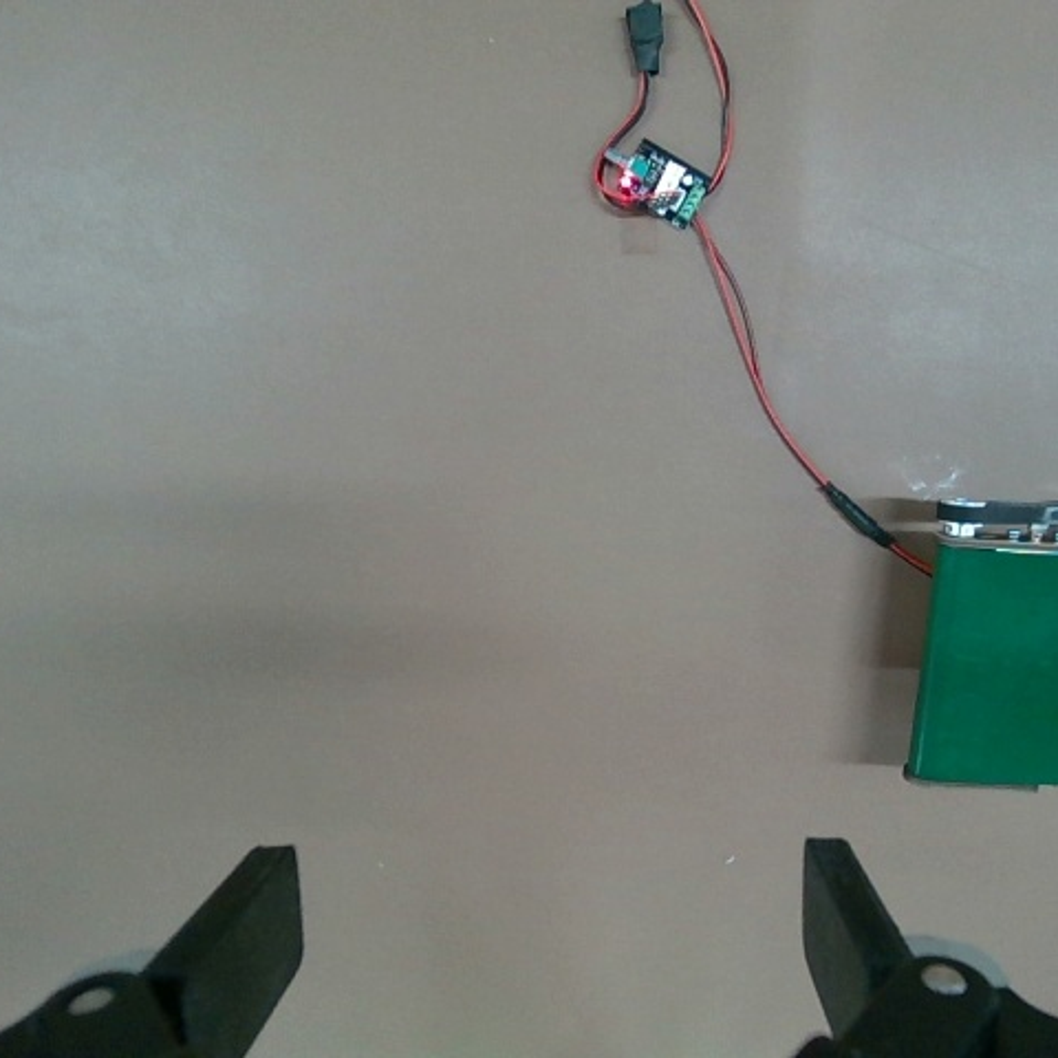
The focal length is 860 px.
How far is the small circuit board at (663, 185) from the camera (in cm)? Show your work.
Real span ~ 5.0 cm
Endpoints: (626, 165), (700, 205)
Apparent span = sqrt((700 - 626)**2 + (205 - 165)**2) = 84 px
Depth = focal length * real span / apparent span = 860 * 5.0 / 84 = 51.2 cm
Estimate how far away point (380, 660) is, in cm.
58.1
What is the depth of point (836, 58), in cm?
51.2
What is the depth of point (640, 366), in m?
0.55
